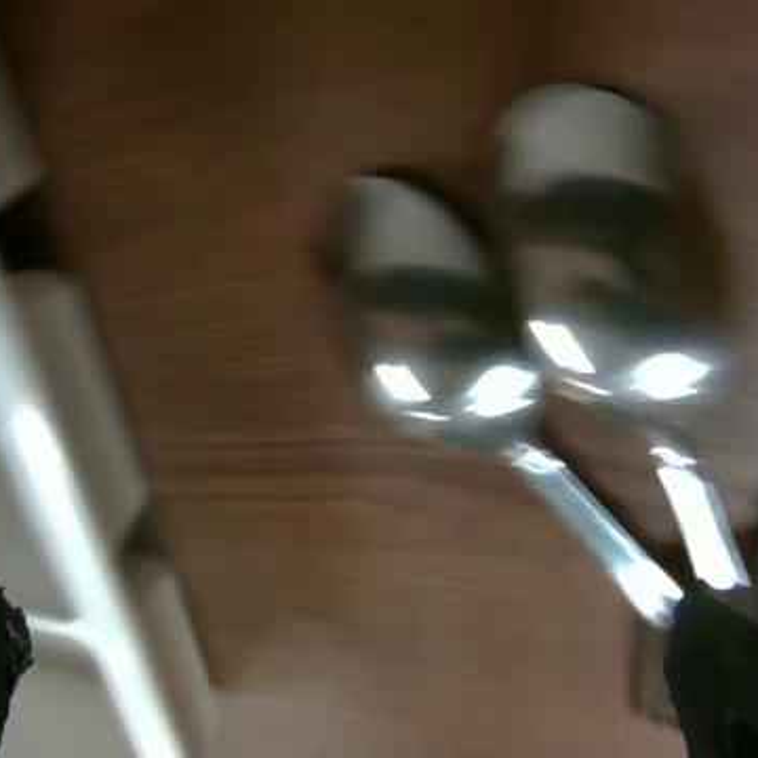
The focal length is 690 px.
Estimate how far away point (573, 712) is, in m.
0.203
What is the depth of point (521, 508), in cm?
17.6
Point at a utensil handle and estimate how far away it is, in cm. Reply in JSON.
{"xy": [691, 493], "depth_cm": 15.7}
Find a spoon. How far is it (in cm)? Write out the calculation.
Position in the image: (626, 354)
Opposite edges: (541, 366), (701, 320)
Span in the image = √((701 - 541)² + (366 - 320)²) = 166 px
Real span ≈ 3.2 cm
Depth = focal length · real span / span in the image = 690 · 3.2 / 166 = 13.3 cm
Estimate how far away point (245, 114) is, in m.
0.153
